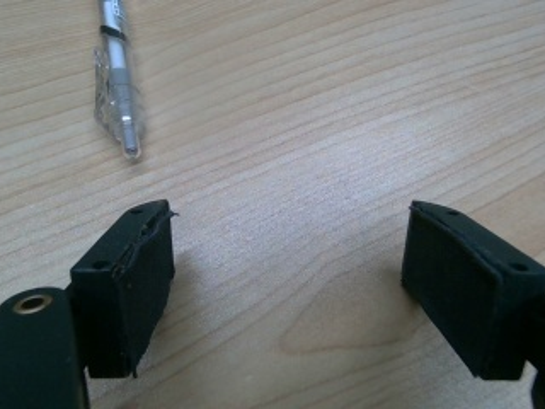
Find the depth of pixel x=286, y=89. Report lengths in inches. 5.7 in, roughly.
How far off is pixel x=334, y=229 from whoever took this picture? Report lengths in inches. The camera is 4.5 in from pixel x=334, y=229.
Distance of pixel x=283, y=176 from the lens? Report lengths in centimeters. That's 12.3 cm.
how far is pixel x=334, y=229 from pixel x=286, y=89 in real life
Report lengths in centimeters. Just about 6.1 cm.
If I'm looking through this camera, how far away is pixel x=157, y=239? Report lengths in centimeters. It's 7.8 cm away.
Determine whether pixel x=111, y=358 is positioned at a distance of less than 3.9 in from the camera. yes
